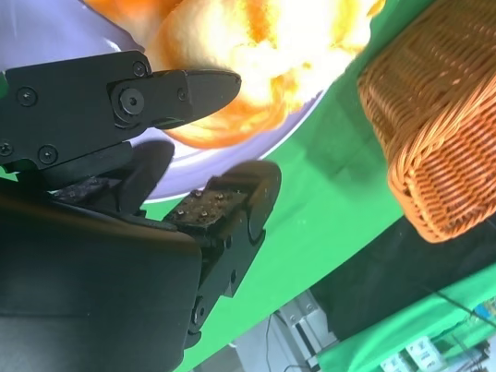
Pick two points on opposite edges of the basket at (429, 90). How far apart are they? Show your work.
Actual size ≈ 17.5 cm
Edge pixels: (429, 7), (429, 241)
Size in the image = 241 - 7 = 234 px
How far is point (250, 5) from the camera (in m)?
0.111
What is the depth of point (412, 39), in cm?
22.3
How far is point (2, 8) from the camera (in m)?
0.139
